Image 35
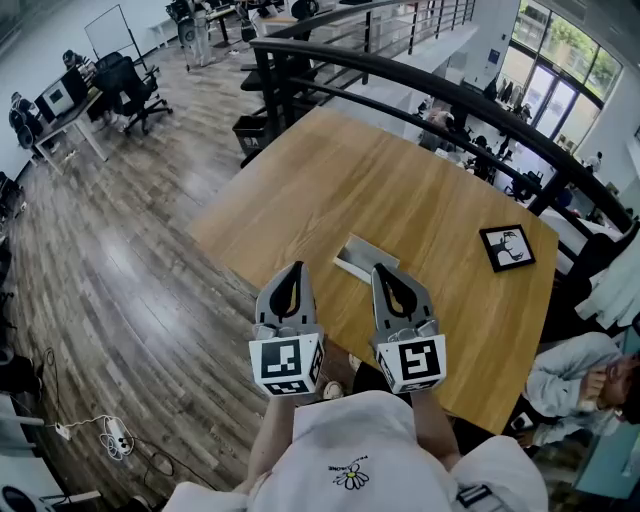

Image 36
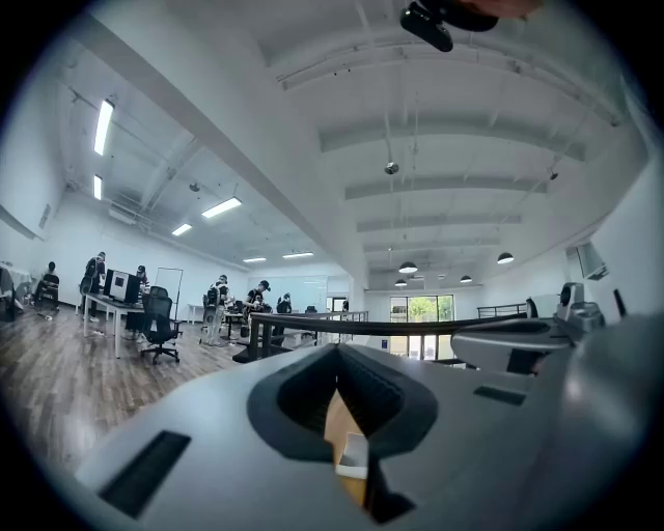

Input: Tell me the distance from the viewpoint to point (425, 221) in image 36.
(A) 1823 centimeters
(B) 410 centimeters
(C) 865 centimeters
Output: B
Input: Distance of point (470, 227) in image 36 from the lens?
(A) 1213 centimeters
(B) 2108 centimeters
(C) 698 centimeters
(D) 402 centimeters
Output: D
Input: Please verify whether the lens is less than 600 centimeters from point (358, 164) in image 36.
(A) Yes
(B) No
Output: A
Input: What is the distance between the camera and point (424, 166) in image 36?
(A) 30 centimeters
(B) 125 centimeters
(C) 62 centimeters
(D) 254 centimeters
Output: D
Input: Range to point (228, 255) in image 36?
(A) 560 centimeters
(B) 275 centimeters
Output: A
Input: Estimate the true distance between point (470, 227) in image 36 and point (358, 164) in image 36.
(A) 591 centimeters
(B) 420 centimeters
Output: B
